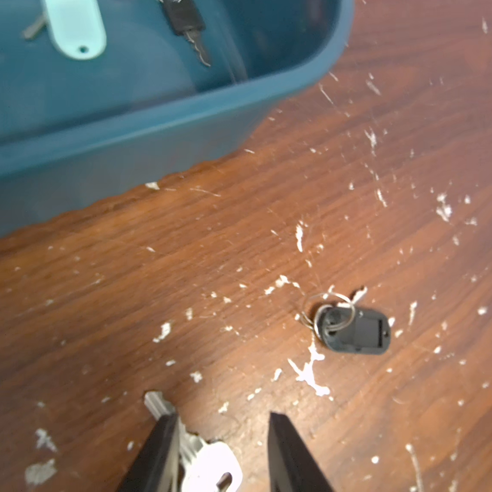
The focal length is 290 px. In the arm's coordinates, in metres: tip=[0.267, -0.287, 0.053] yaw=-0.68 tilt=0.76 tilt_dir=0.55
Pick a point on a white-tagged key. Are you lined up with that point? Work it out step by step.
White-tagged key: at (209, 463)
Spot straight below the gripper: (192, 391)
Offset right in the picture ~ 0.007 m
Offset up in the picture ~ -0.026 m
Picture right, in the arm's axes = (cos(yaw), sin(yaw)) = (cos(-0.68), sin(-0.68)) = (0.778, -0.629)
Picture up, in the arm's axes = (-sin(yaw), cos(yaw)) = (0.629, 0.778)
Move = offset right * picture right + offset up * picture up = 0.007 * (0.778, -0.629) + (-0.026) * (0.629, 0.778) = (-0.011, -0.025) m
New position = tip + move = (0.267, -0.287) + (-0.011, -0.025) = (0.256, -0.312) m
Length of the move = sqrt((-0.011)**2 + (-0.025)**2) = 0.027 m
Lined up (within 0.02 m)? 0.027 >= 0.02, so no
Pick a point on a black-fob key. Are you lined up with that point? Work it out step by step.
Black-fob key: at (356, 331)
Spot straight below the gripper: (192, 391)
Offset right in the picture ~ 0.091 m
Offset up in the picture ~ 0.023 m
Picture right, in the arm's axes = (cos(yaw), sin(yaw)) = (cos(-0.68), sin(-0.68)) = (0.778, -0.629)
Picture up, in the arm's axes = (-sin(yaw), cos(yaw)) = (0.629, 0.778)
Move = offset right * picture right + offset up * picture up = 0.091 * (0.778, -0.629) + 0.023 * (0.629, 0.778) = (0.085, -0.039) m
New position = tip + move = (0.267, -0.287) + (0.085, -0.039) = (0.352, -0.326) m
Length of the move = sqrt(0.085**2 + (-0.039)**2) = 0.094 m
Lined up (within 0.02 m)? 0.094 >= 0.02, so no
